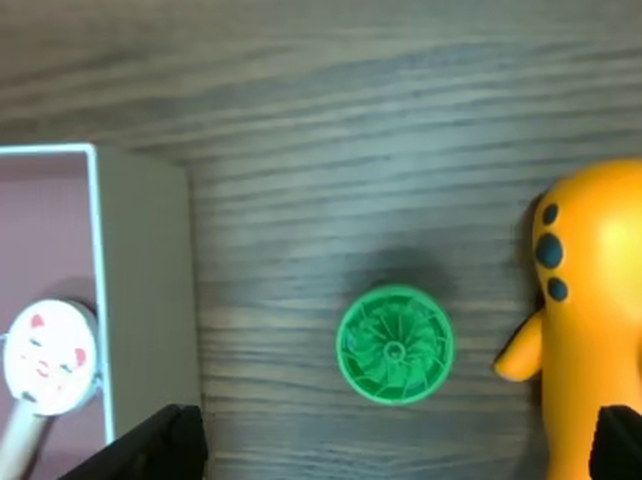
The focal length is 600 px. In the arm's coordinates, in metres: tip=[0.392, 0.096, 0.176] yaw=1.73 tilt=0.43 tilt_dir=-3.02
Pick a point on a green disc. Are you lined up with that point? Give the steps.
Green disc: at (396, 345)
Spot straight below the gripper: (383, 303)
Offset right in the image ~ 0.005 m
Offset up in the image ~ -0.018 m
Image right, in the arm's axes = (cos(yaw), sin(yaw)) = (cos(1.73), sin(1.73)) = (-0.159, 0.987)
Image up, in the arm's axes = (-sin(yaw), cos(yaw)) = (-0.987, -0.159)
Move = offset right * image right + offset up * image up = 0.005 * (-0.159, 0.987) + (-0.018) * (-0.987, -0.159) = (0.017, 0.008) m
New position = tip + move = (0.392, 0.096) + (0.017, 0.008) = (0.409, 0.104) m
Distance to move = sqrt(0.017**2 + 0.008**2) = 0.019 m
Lined up (within 0.02 m)? 0.019 < 0.02, so yes
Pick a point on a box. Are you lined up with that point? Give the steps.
Box: at (143, 241)
Spot straight below the gripper: (383, 303)
Offset right in the image ~ -0.090 m
Offset up in the image ~ 0.027 m
Image right, in the arm's axes = (cos(yaw), sin(yaw)) = (cos(1.73), sin(1.73)) = (-0.159, 0.987)
Image up, in the arm's axes = (-sin(yaw), cos(yaw)) = (-0.987, -0.159)
Move = offset right * image right + offset up * image up = -0.090 * (-0.159, 0.987) + 0.027 * (-0.987, -0.159) = (-0.012, -0.093) m
New position = tip + move = (0.392, 0.096) + (-0.012, -0.093) = (0.380, 0.003) m
Distance to move = sqrt((-0.012)**2 + (-0.093)**2) = 0.094 m
Lined up (within 0.02 m)? 0.094 >= 0.02, so no
